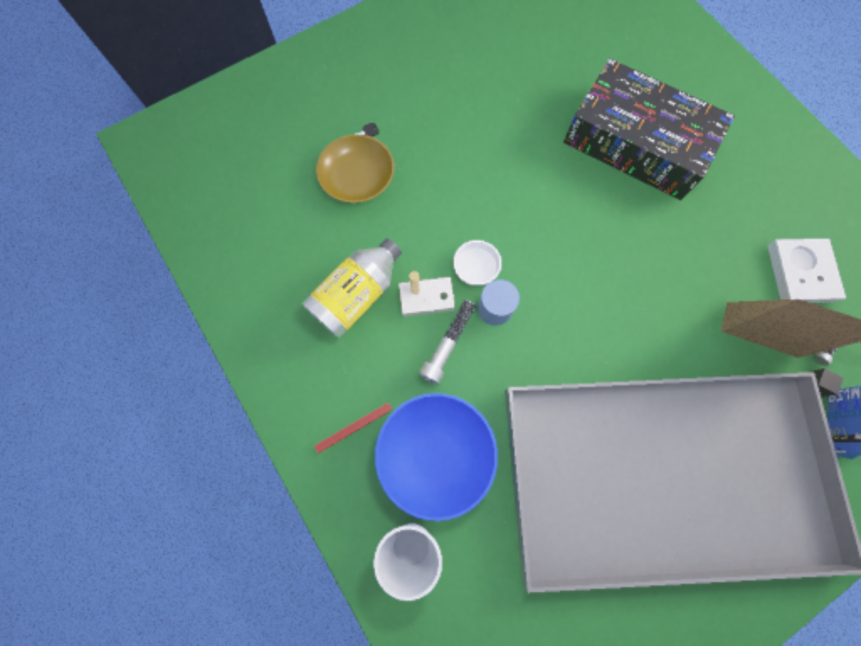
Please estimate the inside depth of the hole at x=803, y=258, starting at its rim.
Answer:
0.7 cm
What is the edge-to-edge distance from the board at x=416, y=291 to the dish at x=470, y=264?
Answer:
1.1 cm
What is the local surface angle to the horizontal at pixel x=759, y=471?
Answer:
0°
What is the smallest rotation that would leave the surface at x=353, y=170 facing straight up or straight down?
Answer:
0°
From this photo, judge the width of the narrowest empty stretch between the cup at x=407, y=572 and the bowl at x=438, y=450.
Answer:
0.9 cm
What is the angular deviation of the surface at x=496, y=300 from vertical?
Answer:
90°
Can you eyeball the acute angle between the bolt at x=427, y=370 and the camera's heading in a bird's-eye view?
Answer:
29°
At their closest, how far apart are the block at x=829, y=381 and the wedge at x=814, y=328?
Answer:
2.2 cm
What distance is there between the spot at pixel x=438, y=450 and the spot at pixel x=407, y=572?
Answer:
14.3 cm
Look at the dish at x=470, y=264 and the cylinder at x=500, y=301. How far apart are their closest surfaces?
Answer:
1.0 cm
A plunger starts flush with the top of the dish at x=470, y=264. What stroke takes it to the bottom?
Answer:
1.4 cm
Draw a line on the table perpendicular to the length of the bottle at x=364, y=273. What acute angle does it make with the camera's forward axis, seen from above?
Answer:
49°
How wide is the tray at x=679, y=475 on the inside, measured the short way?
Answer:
22.4 cm
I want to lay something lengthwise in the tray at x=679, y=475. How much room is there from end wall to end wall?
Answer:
38.3 cm
